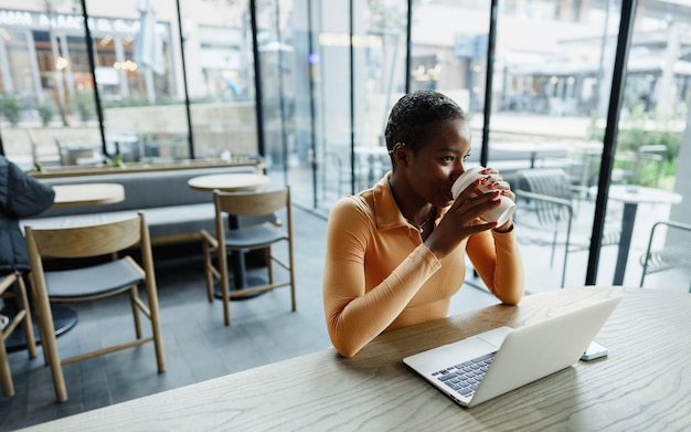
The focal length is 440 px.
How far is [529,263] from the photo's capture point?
11.6 feet

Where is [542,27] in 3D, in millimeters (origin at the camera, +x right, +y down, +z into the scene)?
(1446, -1386, 3244)

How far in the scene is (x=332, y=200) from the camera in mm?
5902

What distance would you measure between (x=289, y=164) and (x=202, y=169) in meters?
2.03

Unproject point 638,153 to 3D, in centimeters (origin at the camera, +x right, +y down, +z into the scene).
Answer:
(168, -36, 254)

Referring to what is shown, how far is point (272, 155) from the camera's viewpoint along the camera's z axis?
6.21 m

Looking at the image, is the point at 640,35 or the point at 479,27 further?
the point at 479,27

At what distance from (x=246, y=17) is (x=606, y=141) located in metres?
4.70

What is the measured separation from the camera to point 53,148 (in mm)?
5238

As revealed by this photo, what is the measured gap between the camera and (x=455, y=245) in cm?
92

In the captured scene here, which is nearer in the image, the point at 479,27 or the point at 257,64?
the point at 479,27

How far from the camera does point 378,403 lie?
76cm

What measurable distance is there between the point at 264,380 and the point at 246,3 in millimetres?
5664

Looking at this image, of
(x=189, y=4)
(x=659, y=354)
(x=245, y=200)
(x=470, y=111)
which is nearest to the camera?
(x=659, y=354)

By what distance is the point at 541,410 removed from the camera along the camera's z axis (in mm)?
752

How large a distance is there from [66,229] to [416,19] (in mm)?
2936

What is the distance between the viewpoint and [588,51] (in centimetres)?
283

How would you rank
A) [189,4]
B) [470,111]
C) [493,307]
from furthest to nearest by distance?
[189,4] > [470,111] > [493,307]

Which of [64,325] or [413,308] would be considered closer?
[413,308]

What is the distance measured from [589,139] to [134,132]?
4.98 metres

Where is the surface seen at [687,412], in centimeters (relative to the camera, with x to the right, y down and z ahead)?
(59, 34, 76)

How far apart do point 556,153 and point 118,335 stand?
3.56 meters

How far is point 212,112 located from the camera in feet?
19.0
